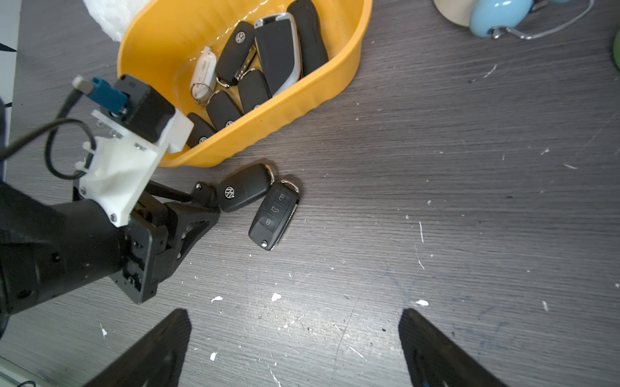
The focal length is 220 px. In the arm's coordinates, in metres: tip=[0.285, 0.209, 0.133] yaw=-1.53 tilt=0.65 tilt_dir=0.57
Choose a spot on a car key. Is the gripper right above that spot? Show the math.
Car key: pixel (244, 192)
Going straight down, the gripper lands at: (348, 263)
Error right in the image ≈ -0.104 m
Error up in the image ≈ 0.065 m
Image right, in the arm's axes = (cos(yaw), sin(yaw)) = (cos(-1.53), sin(-1.53)) = (0.041, -0.999)
Image up, in the arm's axes = (-sin(yaw), cos(yaw)) = (0.999, 0.041)
Move = error right × image right + error up × image up = -0.104 × (0.041, -0.999) + 0.065 × (0.999, 0.041) = (0.061, 0.107) m
New position = tip + move = (0.285, 0.209) + (0.061, 0.107) = (0.346, 0.316) m
Distance to move = √(0.061² + 0.107²) = 0.123 m
Lined up (within 0.02 m)? 0.123 ≥ 0.02, so no
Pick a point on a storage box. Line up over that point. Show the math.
Storage box: pixel (302, 97)
Going straight down, the gripper lands at: (348, 263)
Error right in the image ≈ -0.028 m
Error up in the image ≈ 0.133 m
Image right, in the arm's axes = (cos(yaw), sin(yaw)) = (cos(-1.53), sin(-1.53)) = (0.041, -0.999)
Image up, in the arm's axes = (-sin(yaw), cos(yaw)) = (0.999, 0.041)
Move = error right × image right + error up × image up = -0.028 × (0.041, -0.999) + 0.133 × (0.999, 0.041) = (0.132, 0.033) m
New position = tip + move = (0.285, 0.209) + (0.132, 0.033) = (0.417, 0.242) m
Distance to move = √(0.132² + 0.033²) = 0.136 m
Lined up before moving (within 0.02 m)? 0.136 ≥ 0.02, so no
